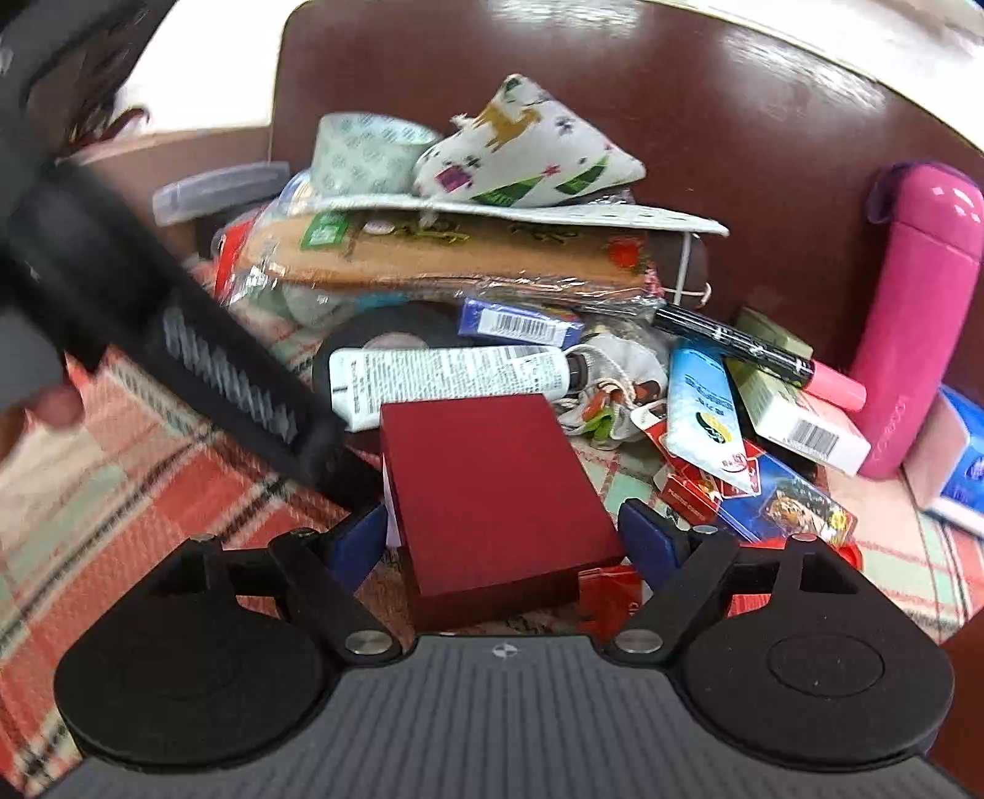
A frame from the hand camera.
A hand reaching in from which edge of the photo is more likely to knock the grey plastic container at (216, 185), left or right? Left.
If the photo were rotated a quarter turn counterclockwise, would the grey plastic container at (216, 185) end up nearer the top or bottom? Bottom.
